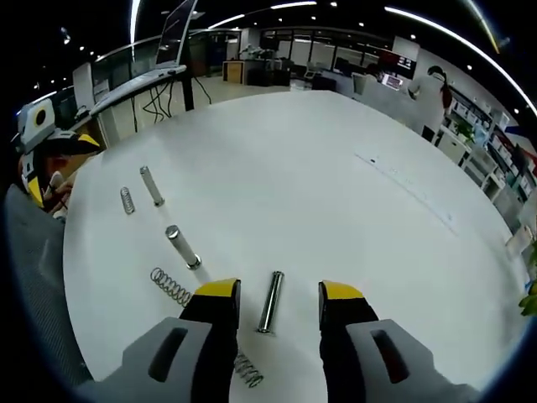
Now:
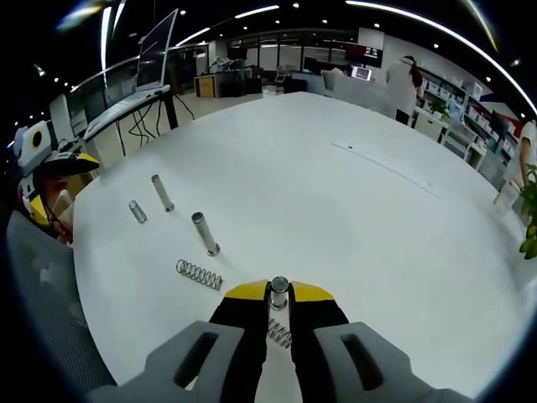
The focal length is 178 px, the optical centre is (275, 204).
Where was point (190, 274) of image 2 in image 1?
[164, 285]
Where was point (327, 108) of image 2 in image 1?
[353, 113]
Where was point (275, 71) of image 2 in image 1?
[305, 67]
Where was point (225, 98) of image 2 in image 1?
[251, 86]
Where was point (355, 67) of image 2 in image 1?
[386, 75]
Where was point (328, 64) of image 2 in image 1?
[360, 67]
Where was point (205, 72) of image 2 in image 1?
[235, 58]
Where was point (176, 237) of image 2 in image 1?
[158, 238]
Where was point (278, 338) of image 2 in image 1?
[243, 372]
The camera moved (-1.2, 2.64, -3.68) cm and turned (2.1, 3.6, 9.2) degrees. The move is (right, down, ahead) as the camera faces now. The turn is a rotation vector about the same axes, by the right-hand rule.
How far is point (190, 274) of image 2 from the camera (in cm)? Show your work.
Same point in image 1: (164, 285)
Lens distortion: too large to triangulate
Depth ≈ 16.4 cm
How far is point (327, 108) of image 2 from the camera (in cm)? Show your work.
Same point in image 1: (353, 113)
Lens distortion: too large to triangulate
Depth ≈ 63.8 cm
